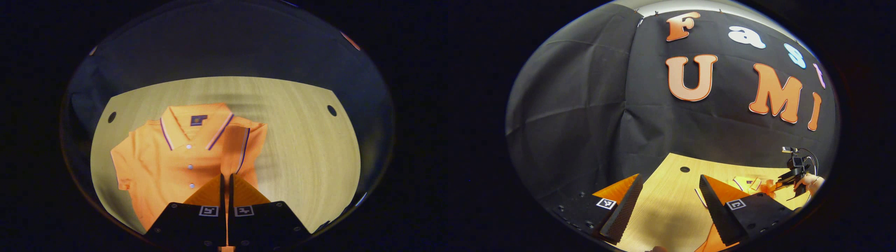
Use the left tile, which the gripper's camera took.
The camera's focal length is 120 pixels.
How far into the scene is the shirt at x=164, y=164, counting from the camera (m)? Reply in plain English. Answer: It's roughly 0.199 m from the lens.
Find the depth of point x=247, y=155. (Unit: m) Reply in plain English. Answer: It's roughly 0.204 m from the lens.
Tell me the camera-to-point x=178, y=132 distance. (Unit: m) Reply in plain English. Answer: The camera is 0.230 m from point x=178, y=132.
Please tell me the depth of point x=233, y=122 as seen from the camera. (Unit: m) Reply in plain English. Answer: 0.243 m.
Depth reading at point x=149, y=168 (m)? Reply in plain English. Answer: 0.192 m.
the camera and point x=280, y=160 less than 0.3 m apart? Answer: Yes
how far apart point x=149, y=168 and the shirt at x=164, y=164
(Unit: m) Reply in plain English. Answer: The distance is about 0.043 m.
